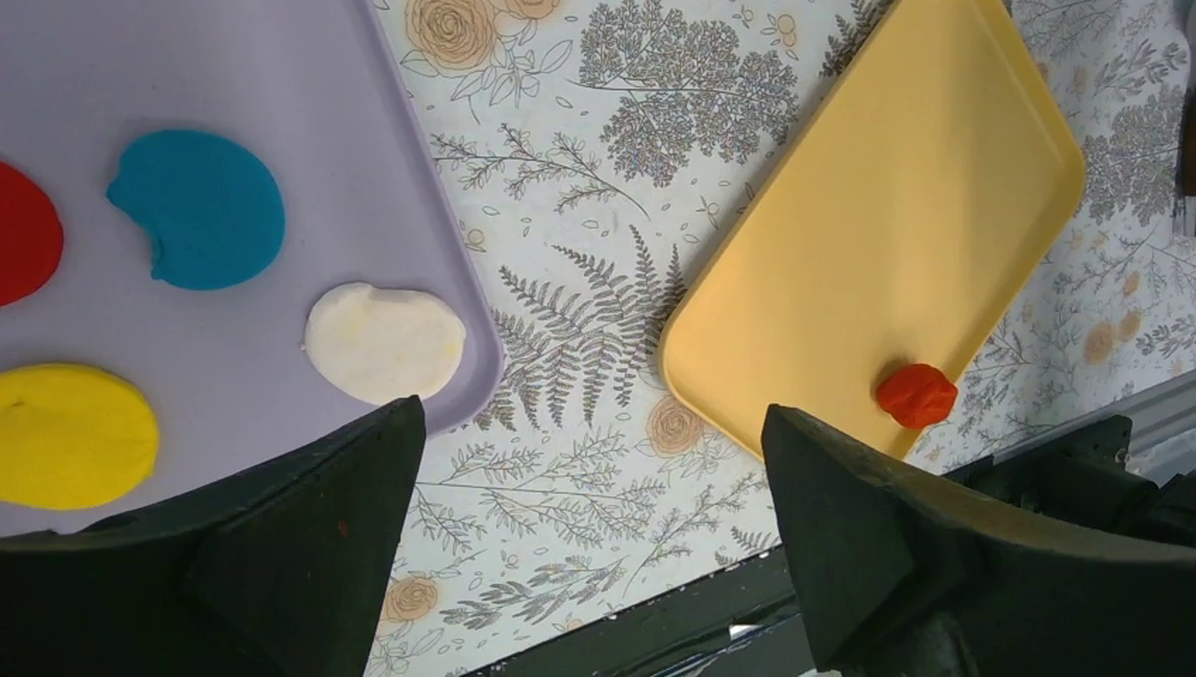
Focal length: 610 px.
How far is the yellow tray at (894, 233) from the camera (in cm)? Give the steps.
Physical size ≈ 30.9 cm
Edge pixels: (745, 446), (1026, 49)
Size in the image = sqrt((1026 - 745)^2 + (446 - 49)^2) = 486 px
Depth = focal length * physical size / size in the image = 610 * 30.9 / 486 = 38.8 cm
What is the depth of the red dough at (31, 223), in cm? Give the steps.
Physical size ≈ 4.1 cm
Edge pixels: (31, 181), (31, 294)
Size in the image = 294 - 181 = 113 px
Depth = focal length * physical size / size in the image = 610 * 4.1 / 113 = 22.1 cm
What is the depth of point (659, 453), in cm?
36.0
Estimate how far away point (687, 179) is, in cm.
32.4
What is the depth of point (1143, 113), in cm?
45.7
